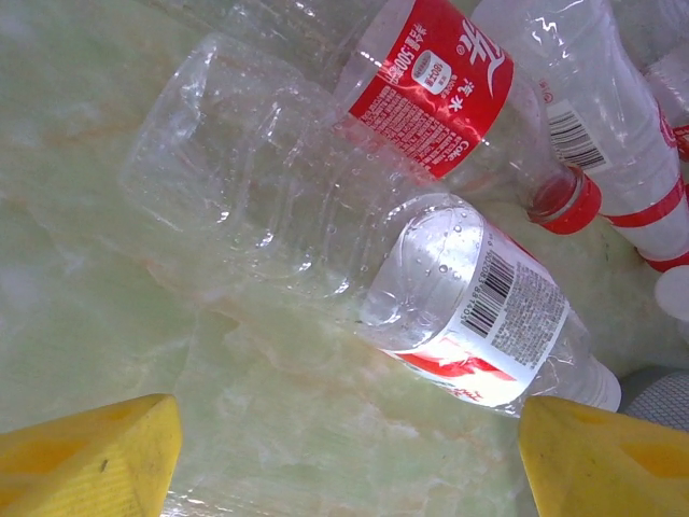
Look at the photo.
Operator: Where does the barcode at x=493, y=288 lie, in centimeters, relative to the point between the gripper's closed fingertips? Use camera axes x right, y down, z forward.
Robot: (5.0, -2.0, 4.9)
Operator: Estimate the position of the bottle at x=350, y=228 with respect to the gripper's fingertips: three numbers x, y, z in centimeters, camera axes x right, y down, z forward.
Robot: (0.1, -3.9, 3.2)
